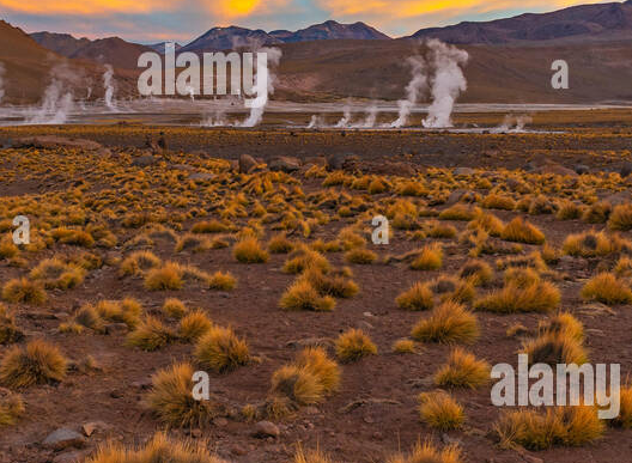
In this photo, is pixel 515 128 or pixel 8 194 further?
pixel 515 128

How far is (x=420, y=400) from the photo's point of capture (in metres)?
7.35

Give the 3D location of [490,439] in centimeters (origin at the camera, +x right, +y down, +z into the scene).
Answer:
(137, 166, 646)

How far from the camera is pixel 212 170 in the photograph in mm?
35374

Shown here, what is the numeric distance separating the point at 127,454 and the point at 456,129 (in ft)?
234

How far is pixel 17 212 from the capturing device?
66.1 feet

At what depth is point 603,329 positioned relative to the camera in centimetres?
998

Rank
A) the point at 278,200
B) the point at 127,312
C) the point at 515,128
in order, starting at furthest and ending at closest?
1. the point at 515,128
2. the point at 278,200
3. the point at 127,312

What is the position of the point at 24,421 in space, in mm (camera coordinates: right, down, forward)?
(-2670, 1725, 6427)

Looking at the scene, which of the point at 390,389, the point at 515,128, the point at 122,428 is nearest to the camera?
the point at 122,428

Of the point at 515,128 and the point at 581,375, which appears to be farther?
the point at 515,128

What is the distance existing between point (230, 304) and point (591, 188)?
62.5 ft

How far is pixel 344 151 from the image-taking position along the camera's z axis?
4926cm

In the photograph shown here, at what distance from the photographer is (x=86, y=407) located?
22.7ft

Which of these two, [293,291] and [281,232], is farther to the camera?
[281,232]

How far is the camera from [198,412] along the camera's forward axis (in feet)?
21.7

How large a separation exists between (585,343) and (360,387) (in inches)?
121

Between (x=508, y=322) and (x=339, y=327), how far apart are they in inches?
87.0

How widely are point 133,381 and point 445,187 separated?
837 inches

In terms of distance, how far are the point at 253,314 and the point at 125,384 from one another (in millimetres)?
3379

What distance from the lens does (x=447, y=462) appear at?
5.30 m

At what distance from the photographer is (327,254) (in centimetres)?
1509

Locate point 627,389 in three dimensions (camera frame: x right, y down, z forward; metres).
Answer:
(2.72, 1.36, 7.19)
